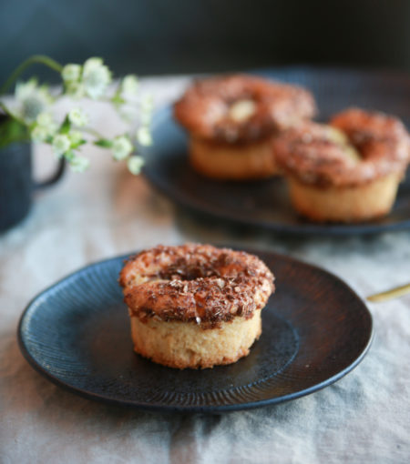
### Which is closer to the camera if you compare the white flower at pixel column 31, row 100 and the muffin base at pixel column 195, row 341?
the muffin base

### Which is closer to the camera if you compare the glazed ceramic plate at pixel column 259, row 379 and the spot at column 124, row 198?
the glazed ceramic plate at pixel column 259, row 379

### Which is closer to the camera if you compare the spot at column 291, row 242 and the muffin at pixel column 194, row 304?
the muffin at pixel column 194, row 304

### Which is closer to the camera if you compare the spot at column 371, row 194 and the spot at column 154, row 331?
the spot at column 154, row 331

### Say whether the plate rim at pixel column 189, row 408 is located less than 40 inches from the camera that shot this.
yep

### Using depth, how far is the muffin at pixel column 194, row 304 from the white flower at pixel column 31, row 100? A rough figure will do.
~8 inches

